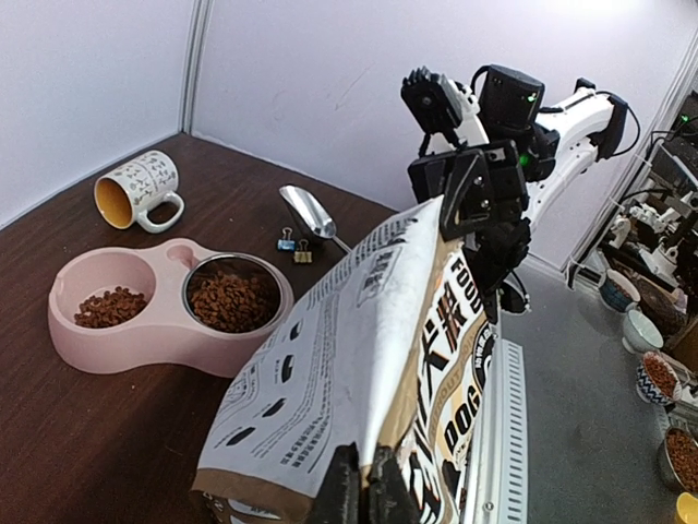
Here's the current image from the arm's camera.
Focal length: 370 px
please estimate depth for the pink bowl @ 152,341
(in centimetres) Approximately 33.2 cm.
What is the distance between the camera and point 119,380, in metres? About 0.317 m from the camera.
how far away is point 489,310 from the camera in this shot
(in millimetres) About 580 mm from the camera.
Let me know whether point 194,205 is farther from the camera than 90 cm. no
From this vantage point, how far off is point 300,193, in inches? Roughly 22.7 in from the viewpoint.
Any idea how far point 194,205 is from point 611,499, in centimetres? It's about 78.3 cm.
